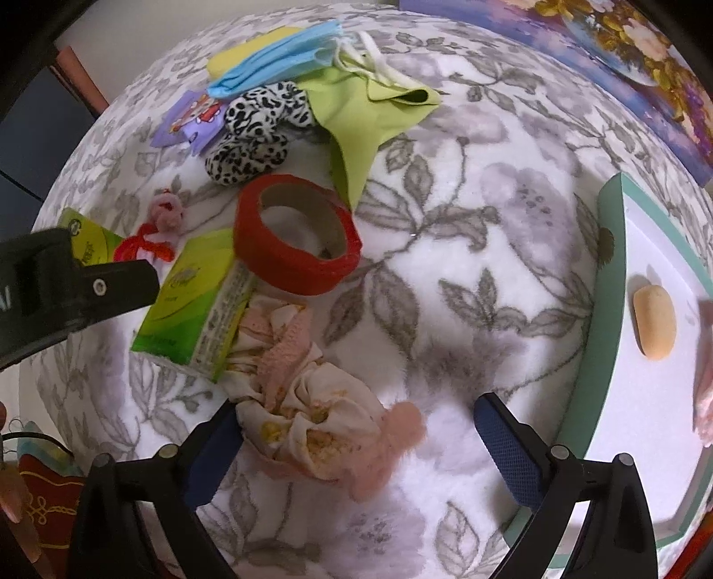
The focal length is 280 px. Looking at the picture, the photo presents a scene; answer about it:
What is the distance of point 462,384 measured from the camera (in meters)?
0.113

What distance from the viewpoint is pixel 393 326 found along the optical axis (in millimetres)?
120

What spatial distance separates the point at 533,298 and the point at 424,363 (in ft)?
0.216

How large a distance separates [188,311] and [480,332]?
122 mm

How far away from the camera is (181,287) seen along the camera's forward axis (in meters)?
0.093

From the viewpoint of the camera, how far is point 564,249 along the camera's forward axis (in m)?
0.122

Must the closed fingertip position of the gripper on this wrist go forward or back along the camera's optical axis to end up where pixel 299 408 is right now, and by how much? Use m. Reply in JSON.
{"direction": "back", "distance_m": 0.032}

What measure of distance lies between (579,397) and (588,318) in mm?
45

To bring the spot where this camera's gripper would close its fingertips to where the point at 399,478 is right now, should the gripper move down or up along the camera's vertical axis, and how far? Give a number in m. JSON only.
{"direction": "down", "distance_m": 0.037}

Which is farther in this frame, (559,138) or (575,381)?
(559,138)

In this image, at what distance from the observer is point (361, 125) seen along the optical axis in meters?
0.104

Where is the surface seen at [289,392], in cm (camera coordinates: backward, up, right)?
(-9.8, -3.0, -2.7)

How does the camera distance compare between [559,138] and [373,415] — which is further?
[559,138]

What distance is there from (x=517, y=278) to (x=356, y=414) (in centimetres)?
10.0

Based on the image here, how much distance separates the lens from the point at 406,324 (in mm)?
120

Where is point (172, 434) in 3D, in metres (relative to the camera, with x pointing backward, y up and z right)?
(-0.115, -0.068, -0.105)

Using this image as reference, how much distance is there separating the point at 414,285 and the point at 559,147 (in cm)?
16.8

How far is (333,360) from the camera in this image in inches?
4.67

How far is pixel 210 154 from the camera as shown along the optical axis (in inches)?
4.89

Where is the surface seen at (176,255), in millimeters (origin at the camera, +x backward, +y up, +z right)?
(-135, 35, -111)

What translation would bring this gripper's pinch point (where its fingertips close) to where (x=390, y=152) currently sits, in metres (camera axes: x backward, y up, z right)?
(-0.010, 0.131, 0.016)

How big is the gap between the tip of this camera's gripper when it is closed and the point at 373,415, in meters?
0.024

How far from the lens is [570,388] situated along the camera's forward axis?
4.25 inches

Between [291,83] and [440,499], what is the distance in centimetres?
23.0
